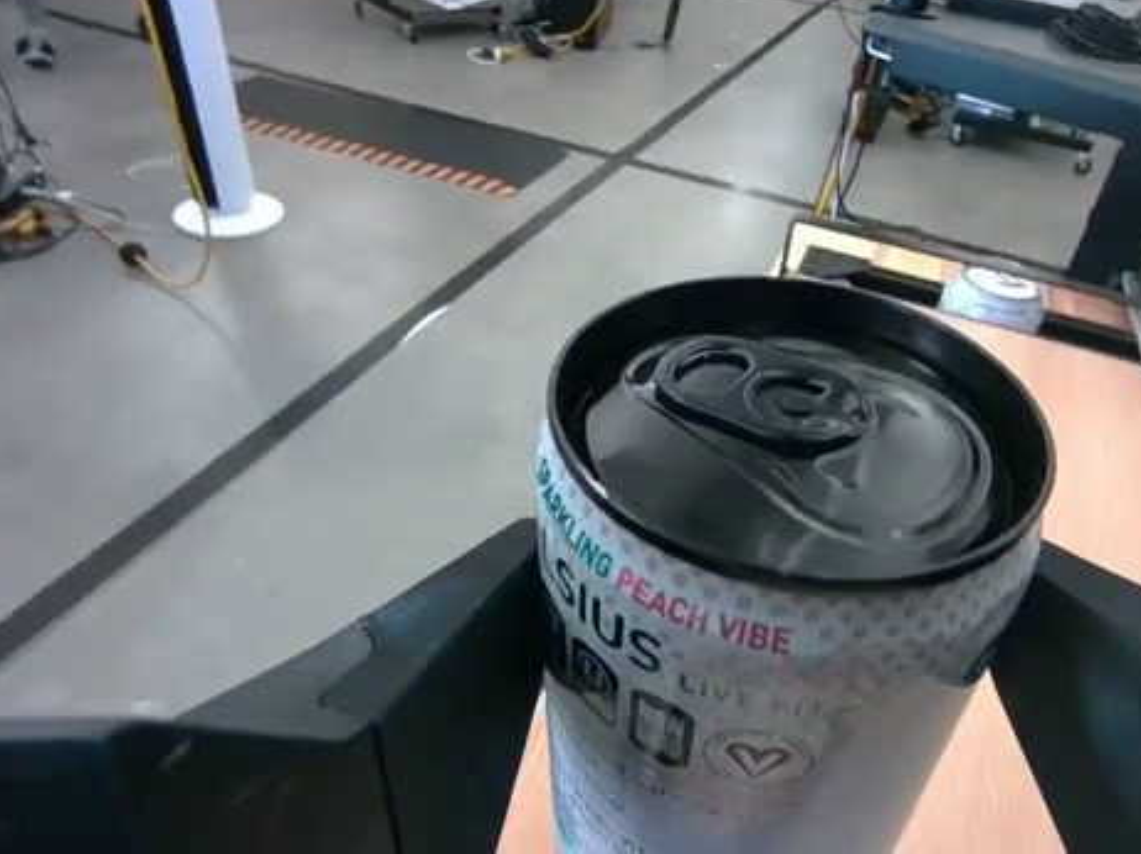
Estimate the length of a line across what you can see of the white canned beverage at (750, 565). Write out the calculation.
True span ≈ 5.4 cm
Endpoints: (539, 565), (1036, 565)
Span in the image = 1036 - 539 = 497 px
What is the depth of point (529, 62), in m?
3.883
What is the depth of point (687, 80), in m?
3.944
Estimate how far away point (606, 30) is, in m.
4.389
